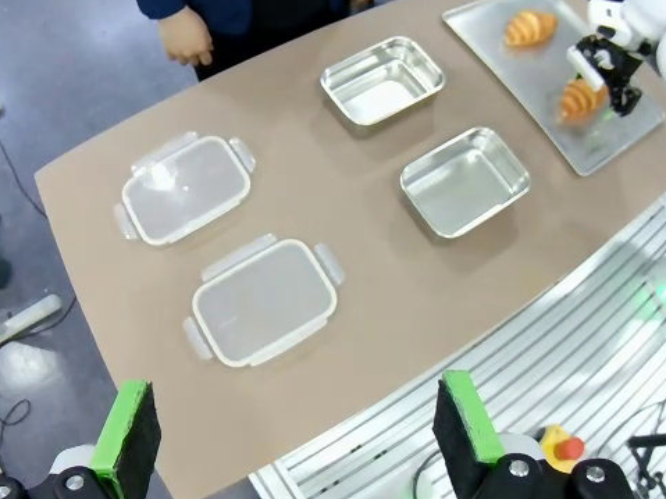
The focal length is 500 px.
Q1. How far does the surface at x=0, y=374 lie from the point of view of this shot? Answer in a sentence.
A1. The range from the camera to the surface at x=0, y=374 is 1.472 meters.

Q2. Quick one: the surface at x=556, y=255 or the surface at x=71, y=402, which is farther out from the camera? Answer in a sentence.
A2. Of the pair the surface at x=71, y=402 and the surface at x=556, y=255, the one farther out is the surface at x=71, y=402.

Q3. Guess how far the surface at x=277, y=398 is from the lens. Answer in a sentence.
A3. Seen from the camera, the surface at x=277, y=398 lies at a depth of 0.659 meters.

Q4. depth from camera for the surface at x=398, y=280
Answer in a sentence.
A4. The picture puts the surface at x=398, y=280 at a depth of 0.723 meters.

